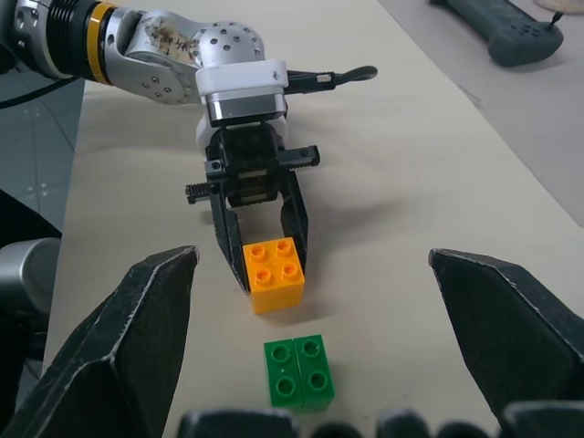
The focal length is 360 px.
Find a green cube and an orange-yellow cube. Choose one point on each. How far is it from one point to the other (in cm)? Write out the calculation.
Green cube: at (313, 364), depth: about 17.6 cm
Orange-yellow cube: at (272, 262), depth: about 20.2 cm
Offset across the image: about 5.2 cm
Depth offset = 20.2 - 17.6 = 2.6 cm
Distance = sqrt(offset across the image^2 + depth offset^2) = sqrt(5.2^2 + 2.6^2) = 5.8 cm
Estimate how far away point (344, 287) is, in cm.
23.2
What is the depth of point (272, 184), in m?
0.237
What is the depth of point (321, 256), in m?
0.246
